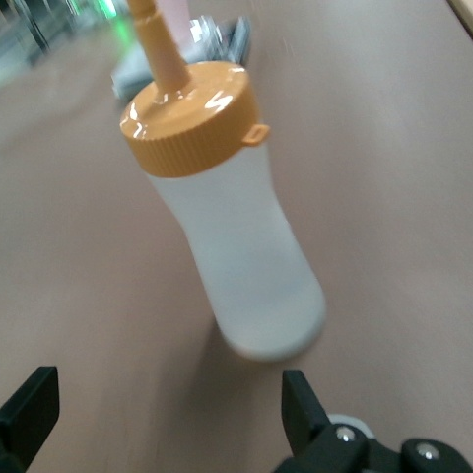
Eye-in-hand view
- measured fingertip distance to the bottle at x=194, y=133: 10.2 centimeters
